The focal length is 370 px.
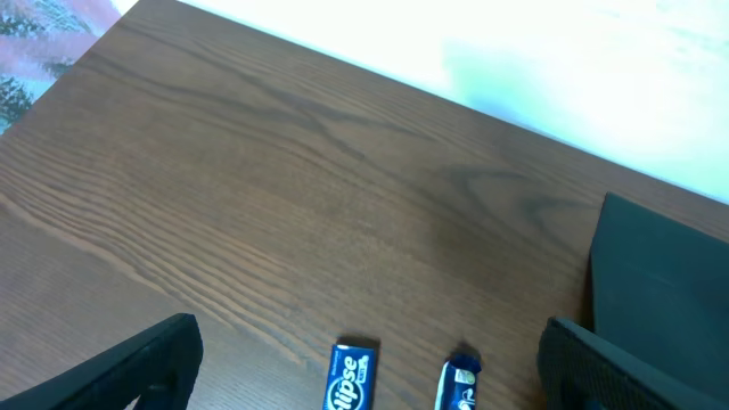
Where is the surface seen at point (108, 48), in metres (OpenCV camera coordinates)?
(-0.354, -0.215, 0.499)

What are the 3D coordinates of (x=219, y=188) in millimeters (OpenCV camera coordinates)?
(-169, -20, 420)

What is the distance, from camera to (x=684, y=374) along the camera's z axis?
0.344 metres

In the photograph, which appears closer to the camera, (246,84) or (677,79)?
(677,79)

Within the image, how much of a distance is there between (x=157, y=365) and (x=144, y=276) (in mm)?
358

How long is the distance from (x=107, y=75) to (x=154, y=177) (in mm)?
177

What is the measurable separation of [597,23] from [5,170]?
0.651 meters

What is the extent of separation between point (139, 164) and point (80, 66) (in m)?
0.187

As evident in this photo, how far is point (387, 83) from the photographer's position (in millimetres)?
481

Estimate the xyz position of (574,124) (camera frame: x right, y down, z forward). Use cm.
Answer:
(24.6, -9.6, 43.7)

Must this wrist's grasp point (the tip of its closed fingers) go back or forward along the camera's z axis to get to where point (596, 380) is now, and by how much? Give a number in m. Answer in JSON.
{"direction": "back", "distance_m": 0.023}

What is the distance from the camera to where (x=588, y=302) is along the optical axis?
0.376m

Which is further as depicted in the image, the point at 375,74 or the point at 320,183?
the point at 375,74

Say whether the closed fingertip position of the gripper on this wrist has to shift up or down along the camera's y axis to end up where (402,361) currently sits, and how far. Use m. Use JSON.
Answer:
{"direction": "down", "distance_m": 0.115}

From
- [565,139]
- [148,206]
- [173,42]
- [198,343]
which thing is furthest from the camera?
[173,42]

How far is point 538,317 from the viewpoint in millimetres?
370

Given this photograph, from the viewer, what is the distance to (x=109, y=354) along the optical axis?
6.9cm

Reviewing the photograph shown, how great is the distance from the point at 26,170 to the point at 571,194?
632mm

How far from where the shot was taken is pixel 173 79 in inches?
18.90

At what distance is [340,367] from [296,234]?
14.4 cm

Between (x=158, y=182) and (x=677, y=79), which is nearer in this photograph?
(x=677, y=79)

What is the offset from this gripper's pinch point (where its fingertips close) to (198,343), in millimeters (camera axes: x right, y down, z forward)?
(-44, 3, 3)

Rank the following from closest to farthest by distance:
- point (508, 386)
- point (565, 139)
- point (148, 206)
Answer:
point (508, 386), point (148, 206), point (565, 139)

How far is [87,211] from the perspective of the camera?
1.337ft

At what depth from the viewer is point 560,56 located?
1.224 feet

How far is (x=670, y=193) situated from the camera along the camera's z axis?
1.394 ft

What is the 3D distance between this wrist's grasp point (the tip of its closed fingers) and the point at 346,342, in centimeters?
28.1
